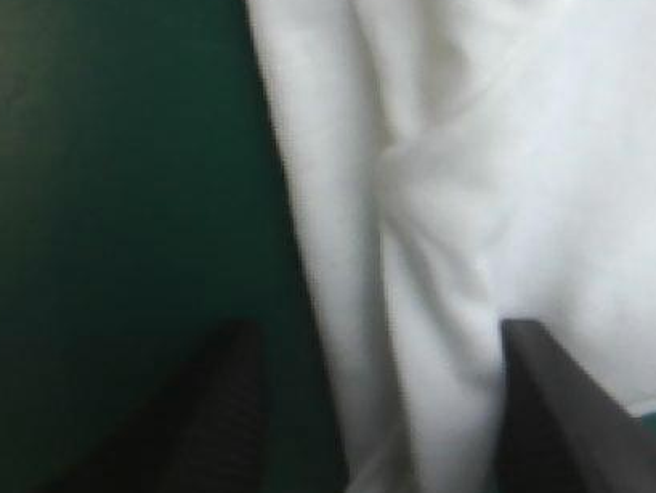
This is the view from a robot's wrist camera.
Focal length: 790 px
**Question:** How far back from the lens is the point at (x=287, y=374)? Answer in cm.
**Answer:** I'd estimate 12.2 cm.

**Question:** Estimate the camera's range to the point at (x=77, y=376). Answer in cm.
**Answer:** 12.2 cm from the camera.

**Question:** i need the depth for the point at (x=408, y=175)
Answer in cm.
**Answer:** 10.5 cm from the camera.

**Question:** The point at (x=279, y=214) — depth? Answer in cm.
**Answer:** The point at (x=279, y=214) sits about 11.2 cm away.

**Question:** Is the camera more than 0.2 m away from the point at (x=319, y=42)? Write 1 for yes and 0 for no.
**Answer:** 0

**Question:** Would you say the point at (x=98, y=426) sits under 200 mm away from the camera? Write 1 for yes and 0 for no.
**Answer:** 1

